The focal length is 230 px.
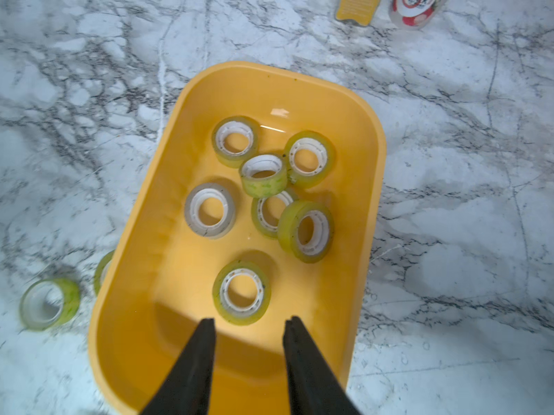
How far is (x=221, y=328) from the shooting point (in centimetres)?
20.4

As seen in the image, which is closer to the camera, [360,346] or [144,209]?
[144,209]

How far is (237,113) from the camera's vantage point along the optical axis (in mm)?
230

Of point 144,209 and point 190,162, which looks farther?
point 190,162

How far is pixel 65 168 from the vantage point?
22.3 centimetres

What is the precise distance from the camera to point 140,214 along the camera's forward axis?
0.158 meters

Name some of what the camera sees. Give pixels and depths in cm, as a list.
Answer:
- leaning roll (307, 229): 22.4 cm
- yellow box (149, 287): 19.4 cm
- grey roll (210, 210): 22.1 cm
- top roll (264, 175): 22.0 cm

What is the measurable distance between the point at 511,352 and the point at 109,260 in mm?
355

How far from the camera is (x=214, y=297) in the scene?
0.193 m

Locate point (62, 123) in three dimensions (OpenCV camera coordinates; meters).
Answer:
(-0.242, -0.089, 0.234)

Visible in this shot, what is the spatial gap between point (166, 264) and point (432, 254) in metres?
0.250

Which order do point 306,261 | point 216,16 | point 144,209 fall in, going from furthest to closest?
point 216,16, point 306,261, point 144,209

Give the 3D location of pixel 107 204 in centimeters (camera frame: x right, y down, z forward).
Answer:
(-17.3, -0.3, 22.0)

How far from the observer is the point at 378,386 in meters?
0.209

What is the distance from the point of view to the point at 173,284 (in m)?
0.206

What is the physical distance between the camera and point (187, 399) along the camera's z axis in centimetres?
5.9

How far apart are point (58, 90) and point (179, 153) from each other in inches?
7.89

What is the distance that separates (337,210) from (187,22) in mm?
283
